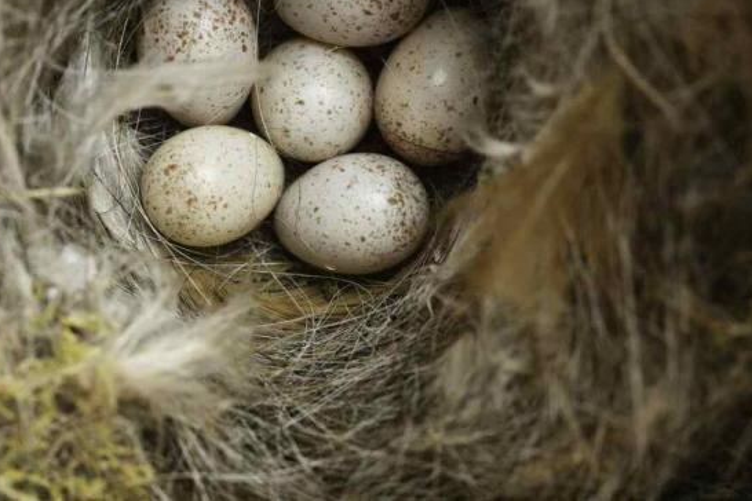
direct distance the brown speckled egg @ (354, 214)–the cluster of eggs @ (317, 105): 1.3 cm.
the brown speckled egg @ (354, 214) depth from viewpoint: 12.9 cm.
the spot at pixel (59, 398) depth from viewpoint: 11.2 cm.
the spot at pixel (645, 141) distance from lens: 10.7 cm.
the spot at pixel (59, 398)–the spot at pixel (285, 99) distance: 4.2 cm.
the cluster of eggs range from camera: 13.3 cm.
the spot at pixel (65, 138) distance from lens: 11.8 cm.
